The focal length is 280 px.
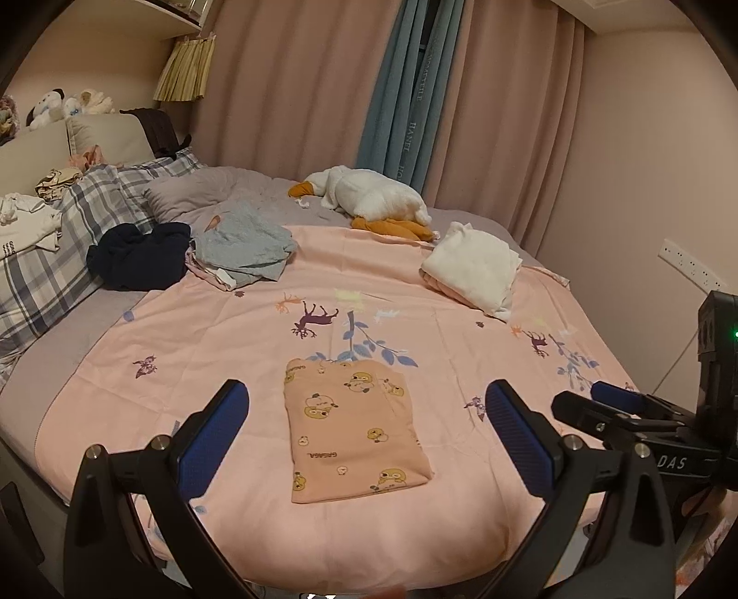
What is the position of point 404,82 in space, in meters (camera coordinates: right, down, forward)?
(0.173, -1.113, 1.112)

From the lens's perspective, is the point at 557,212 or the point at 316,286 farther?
the point at 557,212

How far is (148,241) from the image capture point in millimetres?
520

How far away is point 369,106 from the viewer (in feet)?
3.93

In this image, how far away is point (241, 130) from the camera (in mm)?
1188

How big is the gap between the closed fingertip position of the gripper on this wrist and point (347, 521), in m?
0.25

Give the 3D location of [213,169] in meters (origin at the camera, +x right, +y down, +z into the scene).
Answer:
(-0.687, -0.583, 1.004)

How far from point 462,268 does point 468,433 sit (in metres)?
0.47

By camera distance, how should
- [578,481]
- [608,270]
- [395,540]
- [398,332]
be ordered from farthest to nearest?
[608,270]
[398,332]
[395,540]
[578,481]

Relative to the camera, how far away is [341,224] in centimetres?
97.9

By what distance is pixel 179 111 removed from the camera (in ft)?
3.35

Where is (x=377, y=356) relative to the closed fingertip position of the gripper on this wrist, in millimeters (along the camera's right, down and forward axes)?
(12, 64, 387)

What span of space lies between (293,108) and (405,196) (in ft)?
2.78

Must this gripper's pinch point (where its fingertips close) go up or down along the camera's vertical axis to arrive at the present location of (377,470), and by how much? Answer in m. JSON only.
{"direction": "down", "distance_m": 0.169}

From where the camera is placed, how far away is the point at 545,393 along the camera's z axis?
19.76 inches

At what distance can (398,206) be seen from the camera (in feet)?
3.05

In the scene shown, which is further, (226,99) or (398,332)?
(226,99)

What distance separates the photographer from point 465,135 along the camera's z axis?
1259 mm

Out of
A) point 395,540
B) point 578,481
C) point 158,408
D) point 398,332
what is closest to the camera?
point 578,481

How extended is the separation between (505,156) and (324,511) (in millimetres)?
1706

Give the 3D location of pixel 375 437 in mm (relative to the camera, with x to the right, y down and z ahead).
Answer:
(6, 173, 334)

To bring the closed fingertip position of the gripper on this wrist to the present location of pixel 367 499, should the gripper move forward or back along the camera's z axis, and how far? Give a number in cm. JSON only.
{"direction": "forward", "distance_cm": 15.0}

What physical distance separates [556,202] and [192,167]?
2054mm

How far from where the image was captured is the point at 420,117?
120.2 cm

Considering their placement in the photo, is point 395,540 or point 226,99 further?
point 226,99

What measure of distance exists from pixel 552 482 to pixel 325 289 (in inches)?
25.09

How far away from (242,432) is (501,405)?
342 mm
